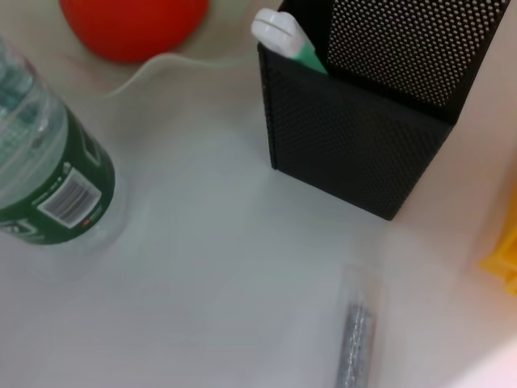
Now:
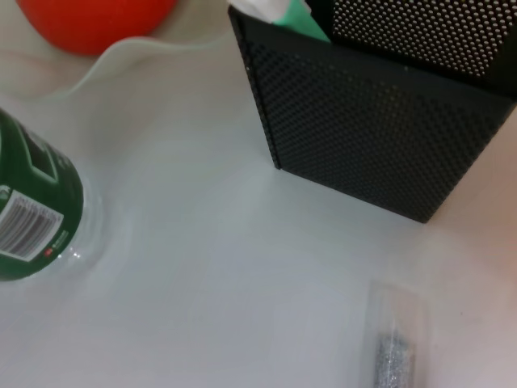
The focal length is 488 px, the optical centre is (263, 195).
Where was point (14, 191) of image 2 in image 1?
[73, 168]
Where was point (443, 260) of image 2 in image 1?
[403, 251]
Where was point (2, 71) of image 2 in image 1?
[41, 70]
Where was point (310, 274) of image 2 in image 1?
[296, 256]
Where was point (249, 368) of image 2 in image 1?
[241, 328]
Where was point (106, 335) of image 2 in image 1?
[123, 296]
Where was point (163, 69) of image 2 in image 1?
[182, 80]
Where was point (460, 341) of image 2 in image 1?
[412, 315]
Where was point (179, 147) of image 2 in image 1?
[192, 146]
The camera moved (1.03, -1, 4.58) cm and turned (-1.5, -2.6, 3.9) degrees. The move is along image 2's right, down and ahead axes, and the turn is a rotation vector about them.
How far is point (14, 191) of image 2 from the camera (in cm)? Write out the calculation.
In image 1: (73, 168)
Lens distortion: small
With the camera's turn undone = (73, 168) rotated by (1.5, 2.6, -3.9) degrees = (96, 168)
Shift in x = 96 − 14 = 82 px
Pixels from centre = 96 − 263 = -167 px
Depth = (focal length × move right − pixels from centre × move ahead) ÷ shift = (488 × 1.03 − (-167) × 4.58) ÷ 82 = (502.64 − (-764.86)) ÷ 82 = 1267.5 ÷ 82 = 15.5 cm
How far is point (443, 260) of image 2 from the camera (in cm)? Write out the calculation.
In image 1: (403, 251)
Lens distortion: small
With the camera's turn undone = (403, 251) rotated by (1.5, 2.6, -3.9) degrees = (430, 228)
Shift in y = 228 − 260 = -32 px
Pixels from centre = 228 − 195 = 33 px
Depth = (focal length × move down − pixels from centre × move ahead) ÷ shift = (488 × (-1) − 33 × 4.58) ÷ (-32) = (-488 − 151.14) ÷ (-32) = -639.14 ÷ (-32) = 20.0 cm
